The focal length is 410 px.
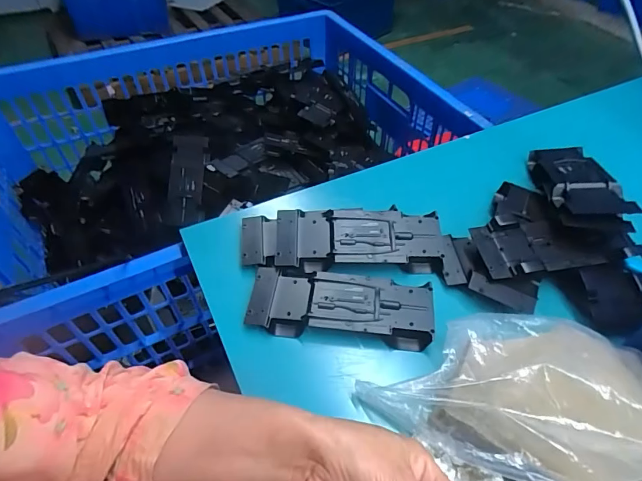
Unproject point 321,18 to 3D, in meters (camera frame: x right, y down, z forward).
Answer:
(0.001, -0.530, 0.971)

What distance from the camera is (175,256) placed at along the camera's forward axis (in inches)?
20.24

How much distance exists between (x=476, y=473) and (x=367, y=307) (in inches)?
6.92

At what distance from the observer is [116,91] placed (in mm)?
901

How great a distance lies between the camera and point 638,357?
0.364 meters

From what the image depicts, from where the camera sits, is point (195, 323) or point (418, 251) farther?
point (195, 323)

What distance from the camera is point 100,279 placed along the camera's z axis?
19.56 inches

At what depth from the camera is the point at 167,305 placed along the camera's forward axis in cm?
59.9

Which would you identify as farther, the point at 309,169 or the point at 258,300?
the point at 309,169

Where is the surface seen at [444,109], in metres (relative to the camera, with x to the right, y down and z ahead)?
(0.240, -0.254, 0.776)

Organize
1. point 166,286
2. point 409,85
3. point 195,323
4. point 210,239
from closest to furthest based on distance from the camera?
point 210,239 < point 166,286 < point 195,323 < point 409,85

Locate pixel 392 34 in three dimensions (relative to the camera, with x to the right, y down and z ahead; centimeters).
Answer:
(41.2, -118.5, 232.0)

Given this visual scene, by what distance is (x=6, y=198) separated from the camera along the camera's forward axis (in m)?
0.803

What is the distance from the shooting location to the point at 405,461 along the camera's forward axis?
263 mm

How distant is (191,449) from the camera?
291 mm

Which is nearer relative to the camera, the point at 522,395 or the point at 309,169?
the point at 522,395

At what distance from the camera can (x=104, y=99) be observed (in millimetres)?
905

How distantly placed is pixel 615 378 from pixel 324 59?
95.8 centimetres

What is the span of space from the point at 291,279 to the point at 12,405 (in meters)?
0.256

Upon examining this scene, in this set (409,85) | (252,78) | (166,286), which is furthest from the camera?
(252,78)

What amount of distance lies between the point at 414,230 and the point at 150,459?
341 mm

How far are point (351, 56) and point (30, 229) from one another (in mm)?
782

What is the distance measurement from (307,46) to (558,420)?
0.978m
